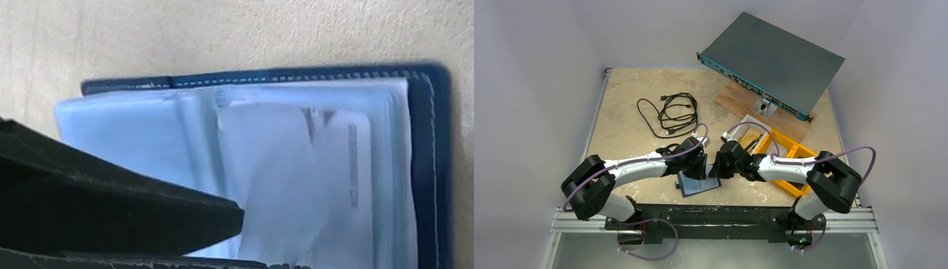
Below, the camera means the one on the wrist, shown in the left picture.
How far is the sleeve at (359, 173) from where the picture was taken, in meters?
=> 0.149 m
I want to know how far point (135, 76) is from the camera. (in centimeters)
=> 21.9 cm
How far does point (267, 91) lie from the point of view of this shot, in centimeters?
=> 16.9 cm
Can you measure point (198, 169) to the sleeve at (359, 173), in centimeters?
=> 6.7 cm
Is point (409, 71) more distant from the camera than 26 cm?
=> nope
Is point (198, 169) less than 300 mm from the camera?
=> yep
